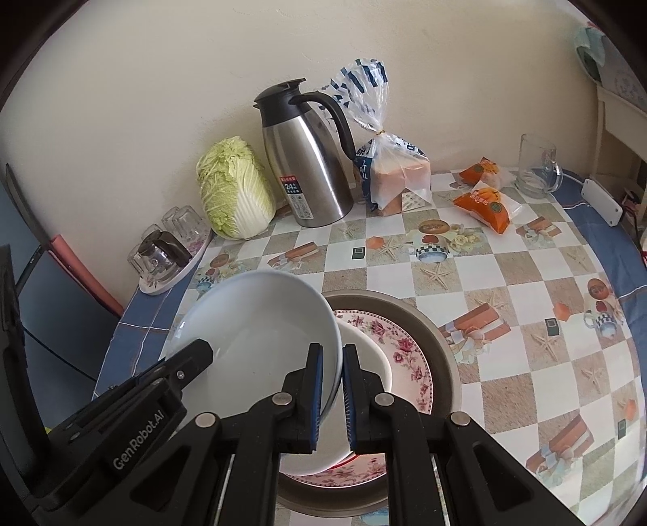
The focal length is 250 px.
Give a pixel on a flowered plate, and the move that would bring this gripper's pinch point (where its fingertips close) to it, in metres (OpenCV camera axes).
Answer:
(404,347), offset (0.073, 0.024, 0.099)

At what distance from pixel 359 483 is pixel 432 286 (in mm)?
253

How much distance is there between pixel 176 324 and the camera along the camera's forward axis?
1.382ft

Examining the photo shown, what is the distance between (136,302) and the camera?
1.762 feet

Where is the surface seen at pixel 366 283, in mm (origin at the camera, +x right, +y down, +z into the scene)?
(54, -2, 350)

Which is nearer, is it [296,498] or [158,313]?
[296,498]

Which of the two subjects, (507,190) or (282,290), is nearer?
(282,290)

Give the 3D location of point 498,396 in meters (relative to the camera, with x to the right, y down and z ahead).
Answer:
(0.183, 0.118, 0.200)

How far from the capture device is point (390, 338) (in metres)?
0.242

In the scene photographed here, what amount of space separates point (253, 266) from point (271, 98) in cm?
30.4

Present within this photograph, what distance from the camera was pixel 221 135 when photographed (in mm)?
461

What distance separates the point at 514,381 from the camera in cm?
20.1

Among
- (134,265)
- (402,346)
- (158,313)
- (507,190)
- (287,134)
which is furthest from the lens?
(134,265)

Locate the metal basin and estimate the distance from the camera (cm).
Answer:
(440, 344), 20.7 cm

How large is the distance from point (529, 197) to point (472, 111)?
0.213 meters

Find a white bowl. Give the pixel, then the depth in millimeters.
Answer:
(370, 356), 147 millimeters

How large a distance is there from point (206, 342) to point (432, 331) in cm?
19.3

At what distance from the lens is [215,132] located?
45.5 cm

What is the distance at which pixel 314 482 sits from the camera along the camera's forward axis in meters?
0.159

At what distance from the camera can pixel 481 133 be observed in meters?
0.389
